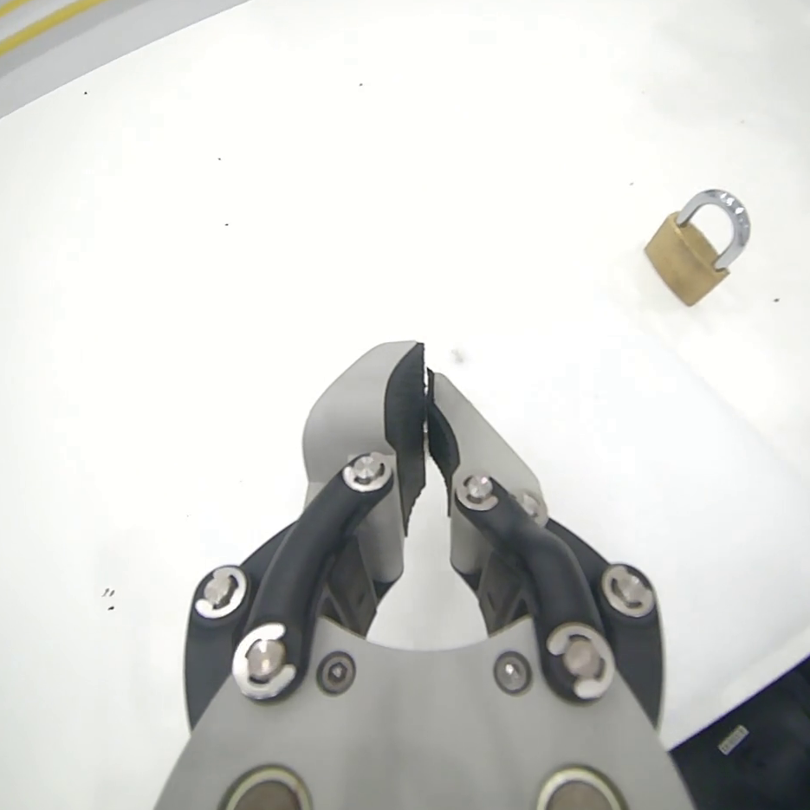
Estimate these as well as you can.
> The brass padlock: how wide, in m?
about 0.040 m
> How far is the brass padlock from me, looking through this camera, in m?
about 0.223 m
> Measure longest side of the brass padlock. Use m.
about 0.058 m
